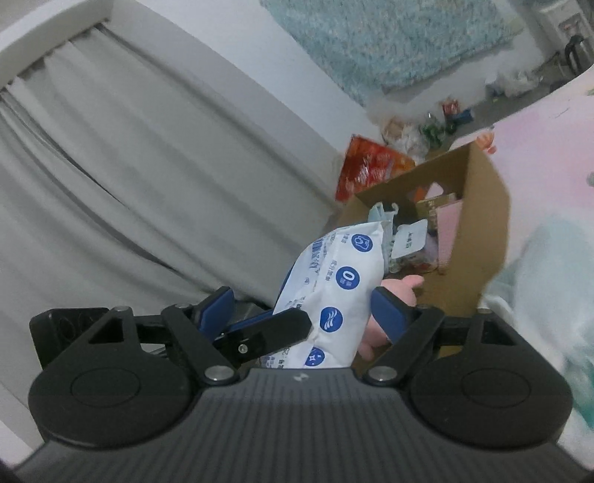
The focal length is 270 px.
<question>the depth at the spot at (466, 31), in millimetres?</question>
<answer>Around 1092 millimetres.</answer>
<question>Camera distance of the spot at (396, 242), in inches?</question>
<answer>Around 16.2 inches.</answer>
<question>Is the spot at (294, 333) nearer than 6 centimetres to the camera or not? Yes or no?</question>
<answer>No.</answer>
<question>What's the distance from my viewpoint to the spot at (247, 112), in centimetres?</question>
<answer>Around 159.9 centimetres.</answer>
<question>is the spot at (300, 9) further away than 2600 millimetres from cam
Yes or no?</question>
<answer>No.</answer>
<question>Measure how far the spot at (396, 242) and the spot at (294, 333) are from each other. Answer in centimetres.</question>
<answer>Around 32.5 centimetres.</answer>
